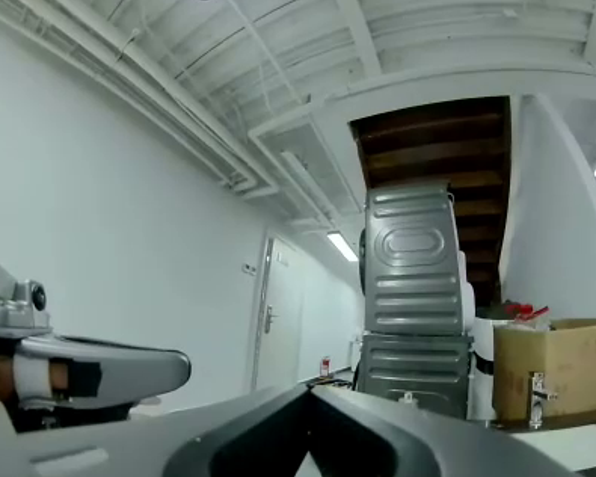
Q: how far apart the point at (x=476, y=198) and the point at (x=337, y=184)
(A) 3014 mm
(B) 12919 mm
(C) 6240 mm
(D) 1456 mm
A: (D)
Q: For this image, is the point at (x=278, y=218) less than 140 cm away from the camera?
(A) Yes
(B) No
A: (B)
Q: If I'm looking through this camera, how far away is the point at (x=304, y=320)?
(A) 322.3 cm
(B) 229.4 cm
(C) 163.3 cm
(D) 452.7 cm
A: (A)
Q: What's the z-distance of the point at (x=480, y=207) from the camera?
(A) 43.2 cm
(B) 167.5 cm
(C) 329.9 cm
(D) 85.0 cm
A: (B)
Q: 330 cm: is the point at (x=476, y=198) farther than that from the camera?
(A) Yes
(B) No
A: (B)
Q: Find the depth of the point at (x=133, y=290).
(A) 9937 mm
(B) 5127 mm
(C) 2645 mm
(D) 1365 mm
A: (D)
